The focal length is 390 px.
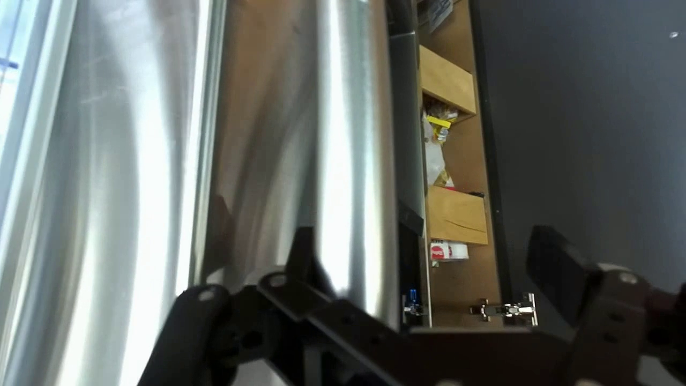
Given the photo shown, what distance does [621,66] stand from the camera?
2.373ft

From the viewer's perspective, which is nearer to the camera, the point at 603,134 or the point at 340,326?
the point at 340,326

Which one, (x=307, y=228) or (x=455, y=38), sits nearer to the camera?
(x=307, y=228)

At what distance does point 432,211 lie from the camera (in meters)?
0.75

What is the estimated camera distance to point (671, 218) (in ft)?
2.08

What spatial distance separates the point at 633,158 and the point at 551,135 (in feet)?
0.48

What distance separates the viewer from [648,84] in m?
0.69

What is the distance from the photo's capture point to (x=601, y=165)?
0.72m

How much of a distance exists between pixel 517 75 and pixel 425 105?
20.7 centimetres

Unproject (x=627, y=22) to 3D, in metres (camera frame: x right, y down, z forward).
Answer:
(0.523, -0.321, 0.731)

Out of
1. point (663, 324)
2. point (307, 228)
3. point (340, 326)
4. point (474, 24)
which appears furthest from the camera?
point (474, 24)

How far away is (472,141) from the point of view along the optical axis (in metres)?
0.91

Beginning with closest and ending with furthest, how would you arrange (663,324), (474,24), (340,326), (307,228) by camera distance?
(340,326), (663,324), (307,228), (474,24)

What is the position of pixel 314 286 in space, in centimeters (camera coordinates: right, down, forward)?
(-1.1, 3.1, 13.5)

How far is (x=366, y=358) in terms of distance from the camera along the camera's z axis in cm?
7.8

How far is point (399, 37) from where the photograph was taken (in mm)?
604

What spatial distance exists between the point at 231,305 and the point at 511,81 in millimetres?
910

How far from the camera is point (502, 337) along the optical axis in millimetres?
93

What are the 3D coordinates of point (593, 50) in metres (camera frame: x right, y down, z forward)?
(0.481, -0.280, 0.764)

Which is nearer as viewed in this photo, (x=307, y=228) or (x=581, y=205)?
(x=307, y=228)

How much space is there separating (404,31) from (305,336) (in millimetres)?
586

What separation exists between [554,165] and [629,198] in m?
0.14

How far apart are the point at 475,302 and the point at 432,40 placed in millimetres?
677
